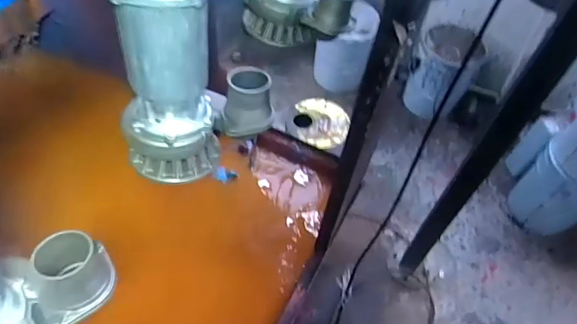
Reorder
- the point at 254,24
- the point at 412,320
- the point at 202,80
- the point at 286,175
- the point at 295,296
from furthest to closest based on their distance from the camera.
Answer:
the point at 412,320 → the point at 286,175 → the point at 295,296 → the point at 254,24 → the point at 202,80

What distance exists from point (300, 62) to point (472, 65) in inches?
32.27

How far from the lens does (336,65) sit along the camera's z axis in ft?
6.957

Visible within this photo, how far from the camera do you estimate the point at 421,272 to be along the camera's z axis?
1.730m

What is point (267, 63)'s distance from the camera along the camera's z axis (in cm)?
231.5

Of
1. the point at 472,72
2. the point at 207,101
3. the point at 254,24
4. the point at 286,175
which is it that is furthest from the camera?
the point at 472,72

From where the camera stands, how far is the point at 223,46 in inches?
88.37

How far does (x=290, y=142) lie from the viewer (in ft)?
4.533

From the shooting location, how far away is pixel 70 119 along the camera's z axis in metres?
1.378

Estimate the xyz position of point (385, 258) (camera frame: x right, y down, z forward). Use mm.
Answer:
(386, 383, 1745)

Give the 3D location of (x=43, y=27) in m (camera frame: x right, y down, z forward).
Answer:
(-0.829, -0.453, 1.463)

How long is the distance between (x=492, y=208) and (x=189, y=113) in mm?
1677

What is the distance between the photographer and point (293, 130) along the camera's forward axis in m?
1.711

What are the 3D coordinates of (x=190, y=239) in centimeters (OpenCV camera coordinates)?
(-28.3, 22.3, 125.0)

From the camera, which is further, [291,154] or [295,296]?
[291,154]

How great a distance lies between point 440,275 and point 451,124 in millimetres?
930

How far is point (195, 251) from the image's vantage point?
124.2 cm

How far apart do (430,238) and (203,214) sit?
0.801 metres

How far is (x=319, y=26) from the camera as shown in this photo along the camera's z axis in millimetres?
904

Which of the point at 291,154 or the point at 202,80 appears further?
the point at 291,154

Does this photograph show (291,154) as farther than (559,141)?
No

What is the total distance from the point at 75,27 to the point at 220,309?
99.2cm

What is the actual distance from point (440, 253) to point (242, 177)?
89.5cm
